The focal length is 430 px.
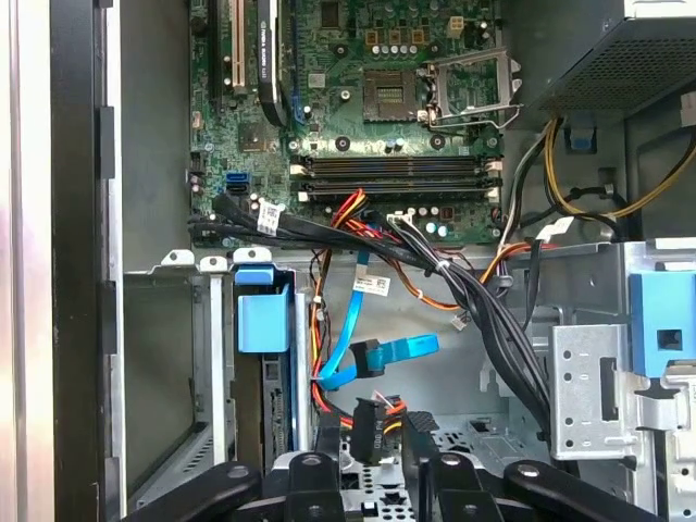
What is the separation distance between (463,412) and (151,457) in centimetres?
23.3

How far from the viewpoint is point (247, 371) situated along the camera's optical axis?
201 mm

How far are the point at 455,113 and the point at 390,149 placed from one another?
0.058m

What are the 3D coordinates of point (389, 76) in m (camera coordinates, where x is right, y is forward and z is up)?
(0.035, 0.341, 0.150)

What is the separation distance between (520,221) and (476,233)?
1.55 inches

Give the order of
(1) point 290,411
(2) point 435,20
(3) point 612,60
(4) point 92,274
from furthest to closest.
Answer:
1. (2) point 435,20
2. (3) point 612,60
3. (1) point 290,411
4. (4) point 92,274

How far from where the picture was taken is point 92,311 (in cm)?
17.9

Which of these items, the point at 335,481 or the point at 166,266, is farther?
the point at 166,266

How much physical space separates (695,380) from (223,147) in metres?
0.326

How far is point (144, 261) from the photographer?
245 mm

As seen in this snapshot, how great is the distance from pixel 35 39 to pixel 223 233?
0.845 feet

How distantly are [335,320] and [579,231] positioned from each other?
0.669 ft

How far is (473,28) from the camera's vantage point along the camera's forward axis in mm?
341

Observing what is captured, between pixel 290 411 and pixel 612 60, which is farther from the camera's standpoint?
pixel 612 60

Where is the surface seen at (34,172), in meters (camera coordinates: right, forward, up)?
(-0.260, 0.357, 0.078)

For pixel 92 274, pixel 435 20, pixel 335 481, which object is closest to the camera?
pixel 335 481

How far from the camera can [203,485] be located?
0.099 metres

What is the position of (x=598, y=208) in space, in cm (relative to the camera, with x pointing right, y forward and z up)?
(20.6, 34.8, 4.7)

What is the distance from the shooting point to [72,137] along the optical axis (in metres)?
0.180

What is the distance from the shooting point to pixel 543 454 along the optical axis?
28.5 cm

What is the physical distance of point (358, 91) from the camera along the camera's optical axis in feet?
1.120

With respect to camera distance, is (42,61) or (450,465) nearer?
(450,465)

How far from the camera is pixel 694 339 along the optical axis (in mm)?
184
